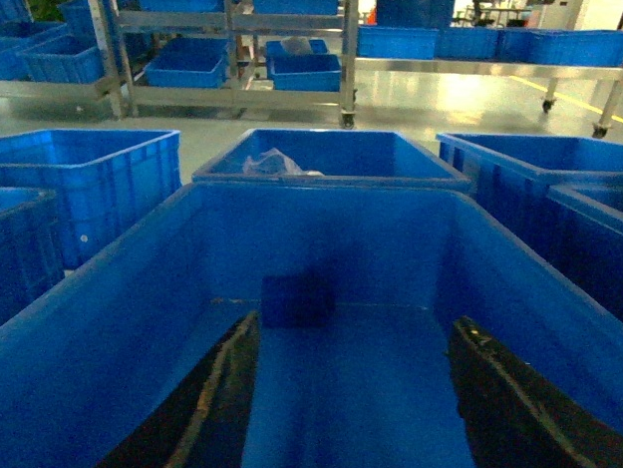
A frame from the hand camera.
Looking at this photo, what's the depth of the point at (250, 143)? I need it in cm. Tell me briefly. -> From where the picture was taken, the point at (250, 143) is about 84.0 centimetres away.
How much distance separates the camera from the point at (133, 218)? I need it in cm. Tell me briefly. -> Looking through the camera, the point at (133, 218) is about 70.0 centimetres away.
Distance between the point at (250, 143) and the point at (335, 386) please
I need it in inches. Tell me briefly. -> The 3D distance between the point at (250, 143) and the point at (335, 386) comes to 23.1 inches.
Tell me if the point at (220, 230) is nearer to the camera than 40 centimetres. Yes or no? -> no
